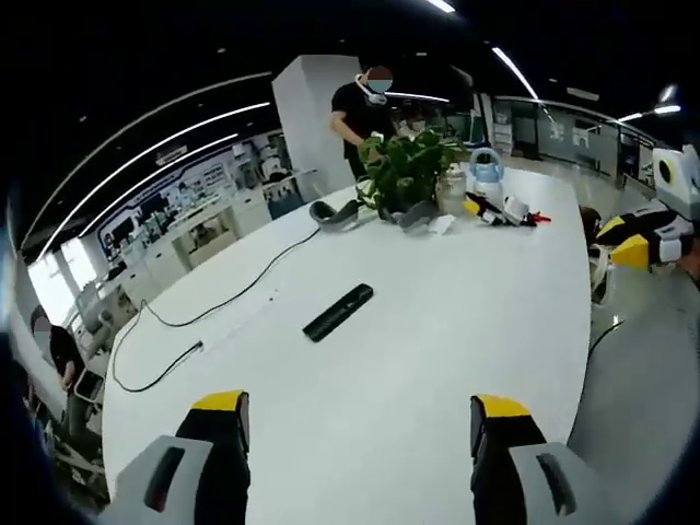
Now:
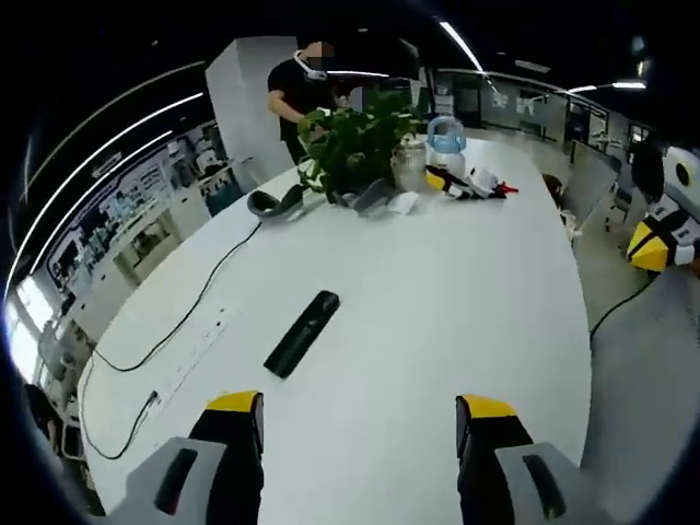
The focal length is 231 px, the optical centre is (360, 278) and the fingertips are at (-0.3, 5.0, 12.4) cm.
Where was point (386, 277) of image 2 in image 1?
[416, 280]
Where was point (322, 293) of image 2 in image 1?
[360, 286]
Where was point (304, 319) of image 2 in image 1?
[343, 302]
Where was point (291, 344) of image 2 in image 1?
[327, 319]
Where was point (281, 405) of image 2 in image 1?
[308, 362]
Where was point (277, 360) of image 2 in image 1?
[313, 328]
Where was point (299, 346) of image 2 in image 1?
[333, 320]
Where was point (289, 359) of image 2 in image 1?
[323, 329]
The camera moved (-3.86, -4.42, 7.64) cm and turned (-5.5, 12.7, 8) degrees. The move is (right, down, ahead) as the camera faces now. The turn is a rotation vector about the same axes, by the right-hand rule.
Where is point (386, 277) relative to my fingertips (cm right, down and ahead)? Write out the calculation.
Same point in image 1: (416, 280)
Lens distortion: small
Without the rotation = (416, 280) rotated by (5.5, -12.7, -8) degrees = (362, 254)
Disparity in x = 362 - 386 = -24 px
Pixels from centre = 362 - 360 = 2 px
Depth = (focal length * move right - pixels from centre * move ahead) / disparity = (231 * (-3.86) - 2 * 7.64) / (-24) = (-891.66 - 15.28) / (-24) = -906.94 / (-24) = 37.8 cm
Right of the camera = (x - centre x) * depth / focal length = (386 - 360) * 37.8 / 231 = 4.3 cm
Down from the camera = (y - centre y) * depth / focal length = (277 - 278) * 37.8 / 231 = -0.2 cm
Offset = (right, down, depth) - fingertips = (4.3, -0.2, 37.8) - (-0.3, 5.0, 12.4) = (4.6, -5.2, 25.4) cm
Between the fingers? no
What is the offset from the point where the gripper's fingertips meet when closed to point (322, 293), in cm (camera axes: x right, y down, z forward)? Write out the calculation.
Same point in image 1: (360, 286)
Lens distortion: small
Without the rotation = (360, 286) rotated by (5.5, -12.7, -8) degrees = (308, 267)
Disparity in y = 267 - 293 = -26 px
Pixels from centre = 267 - 278 = -11 px
Depth = (focal length * move down - pixels from centre * move ahead) / disparity = (231 * (-4.42) - (-11) * 7.64) / (-26) = (-1021.02 - (-84.04)) / (-26) = -936.98 / (-26) = 36.0 cm
Right of the camera: about -6.1 cm
Down from the camera: about 2.3 cm
Offset = (right, down, depth) - fingertips = (-6.1, 2.3, 36.0) - (-0.3, 5.0, 12.4) = (-5.8, -2.7, 23.6) cm
Between the fingers? no
